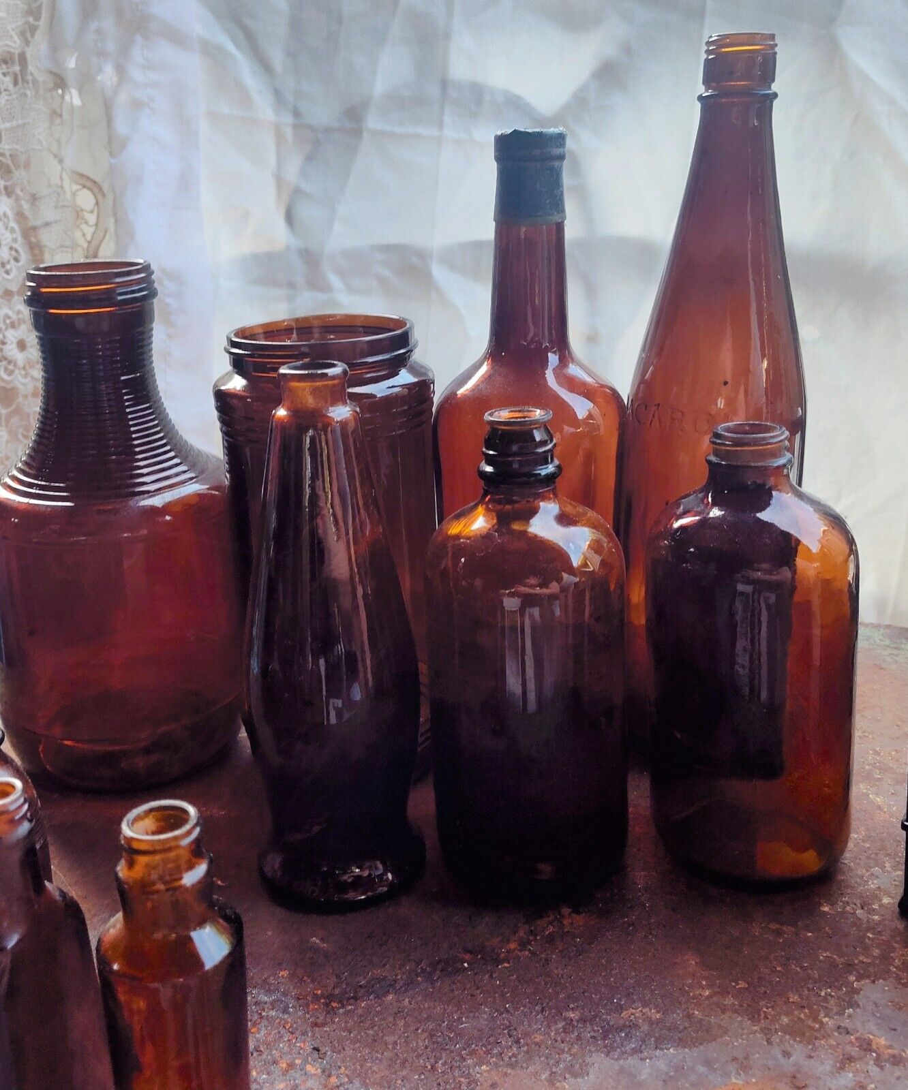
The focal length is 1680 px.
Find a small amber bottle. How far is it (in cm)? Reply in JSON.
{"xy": [328, 663], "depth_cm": 62.0}
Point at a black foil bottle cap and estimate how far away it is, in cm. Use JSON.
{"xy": [530, 176], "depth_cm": 66.6}
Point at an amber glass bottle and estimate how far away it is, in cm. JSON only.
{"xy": [712, 317], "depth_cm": 72.4}
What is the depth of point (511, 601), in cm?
63.0
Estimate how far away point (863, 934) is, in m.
0.618
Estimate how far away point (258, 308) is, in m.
0.944
